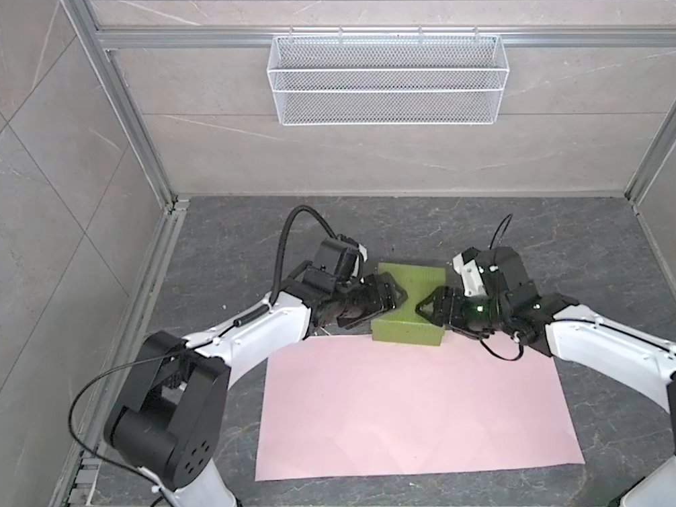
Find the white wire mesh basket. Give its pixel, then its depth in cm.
(427, 85), 95.4 cm
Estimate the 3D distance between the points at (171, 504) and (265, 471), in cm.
29.0
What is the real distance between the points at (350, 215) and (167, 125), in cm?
46.3
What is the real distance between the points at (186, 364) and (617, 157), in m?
1.084
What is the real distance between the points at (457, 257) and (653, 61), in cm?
58.7
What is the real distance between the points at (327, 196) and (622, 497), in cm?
86.1
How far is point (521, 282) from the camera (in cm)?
70.5
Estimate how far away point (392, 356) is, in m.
0.966
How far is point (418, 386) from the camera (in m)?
0.917
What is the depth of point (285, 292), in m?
0.659
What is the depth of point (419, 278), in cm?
91.3
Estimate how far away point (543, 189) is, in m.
1.256
